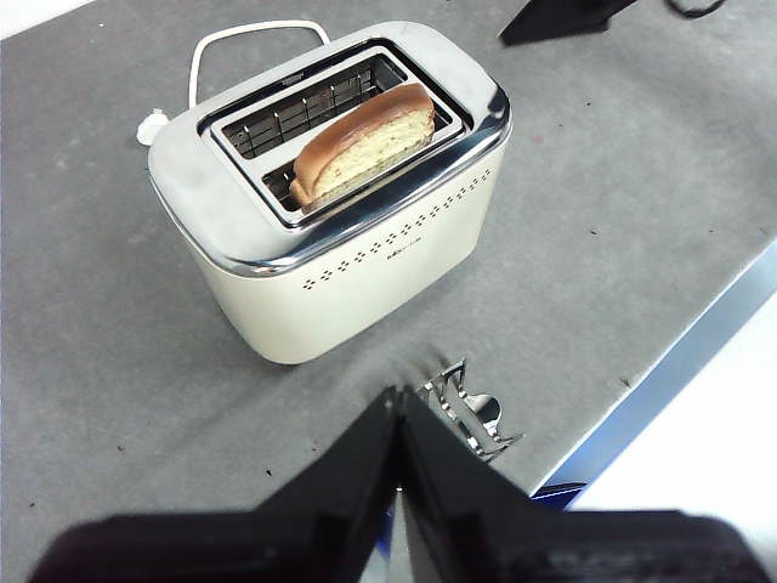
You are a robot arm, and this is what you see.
Q: In the camera's frame, with x right, y down, z forward, what is the (x, y, z) position of the toaster in centimeters?
A: (-6.3, -0.9, 35.6)
Q: Compute the position of the bread relative to the camera in centimeters. Axis convention: x right, y down, z forward.
A: (-0.3, -10.6, 34.9)
